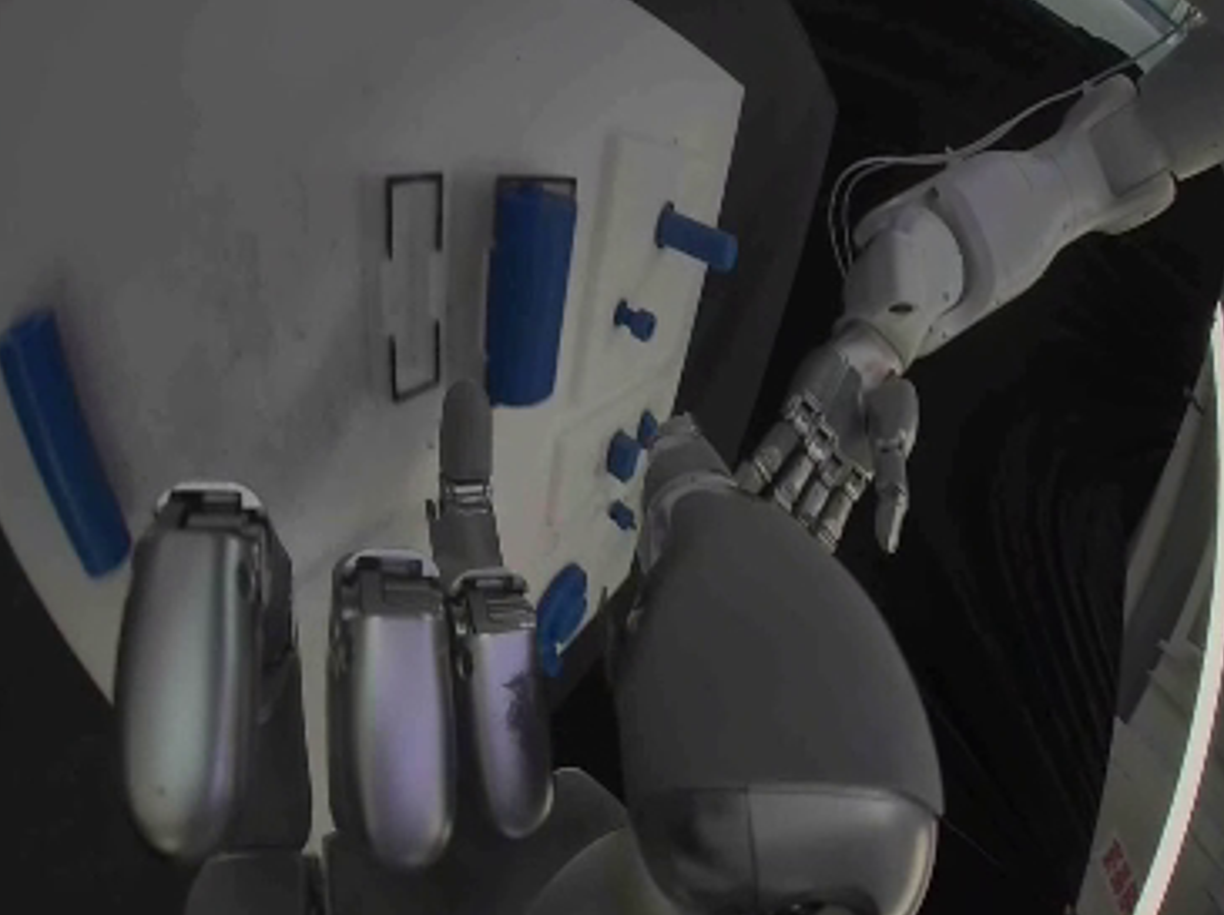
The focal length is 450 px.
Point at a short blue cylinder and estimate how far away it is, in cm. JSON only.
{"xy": [531, 249], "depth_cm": 13.6}
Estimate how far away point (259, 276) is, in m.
0.098
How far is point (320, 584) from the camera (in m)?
0.156
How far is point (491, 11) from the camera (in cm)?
11.0
